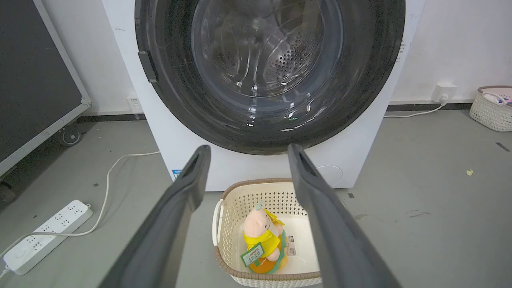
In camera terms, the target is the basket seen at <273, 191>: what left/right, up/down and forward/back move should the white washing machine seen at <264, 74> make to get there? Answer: 3.1 centimetres right, then 31.1 centimetres down, then 9.1 centimetres forward
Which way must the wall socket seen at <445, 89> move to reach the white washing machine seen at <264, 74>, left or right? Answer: left
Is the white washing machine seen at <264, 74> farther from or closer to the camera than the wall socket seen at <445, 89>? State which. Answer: closer
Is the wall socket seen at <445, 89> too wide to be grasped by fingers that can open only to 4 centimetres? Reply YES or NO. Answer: YES
